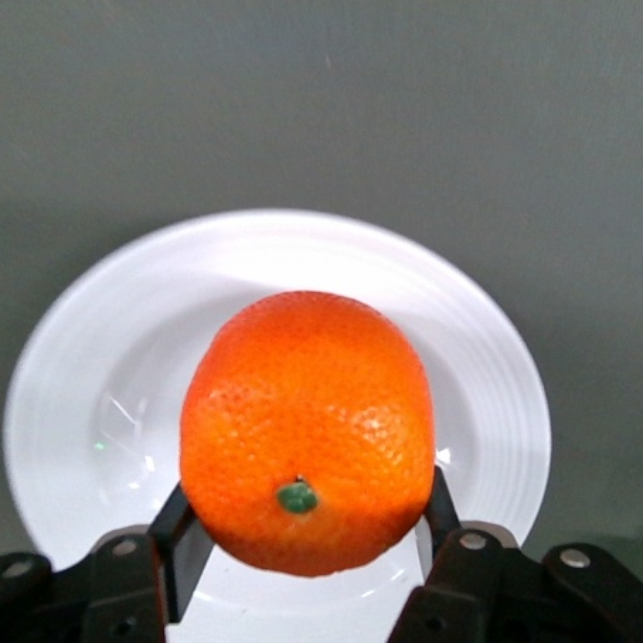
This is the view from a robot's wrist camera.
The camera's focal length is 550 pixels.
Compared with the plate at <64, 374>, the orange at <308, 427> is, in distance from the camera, closer.
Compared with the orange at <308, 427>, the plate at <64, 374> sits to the left in the photo.
